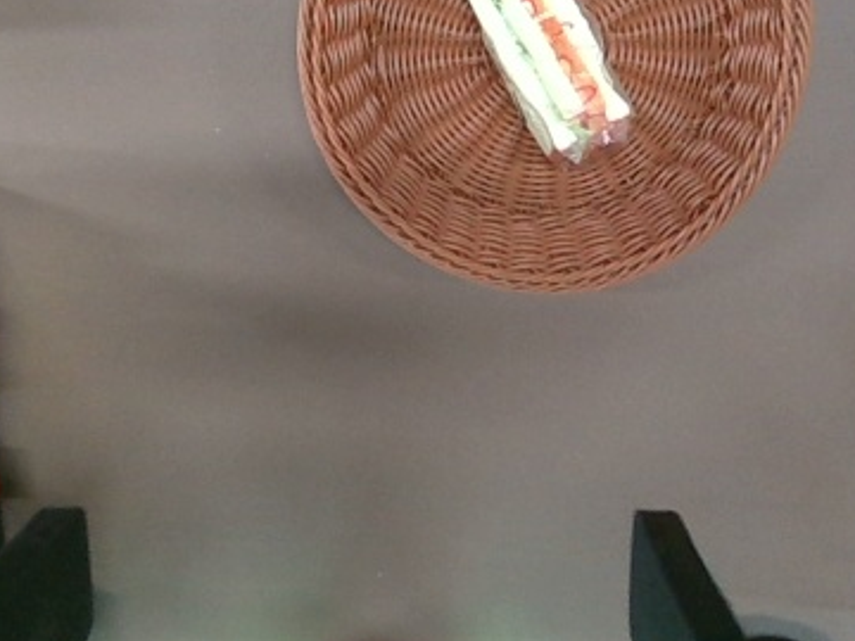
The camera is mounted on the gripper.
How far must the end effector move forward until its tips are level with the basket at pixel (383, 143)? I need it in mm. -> 431 millimeters
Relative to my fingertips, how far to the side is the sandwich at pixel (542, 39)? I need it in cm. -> right: 7.1 centimeters
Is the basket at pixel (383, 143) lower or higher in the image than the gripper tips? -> higher
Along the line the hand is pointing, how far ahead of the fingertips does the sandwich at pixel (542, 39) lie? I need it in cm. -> 35.1 centimeters
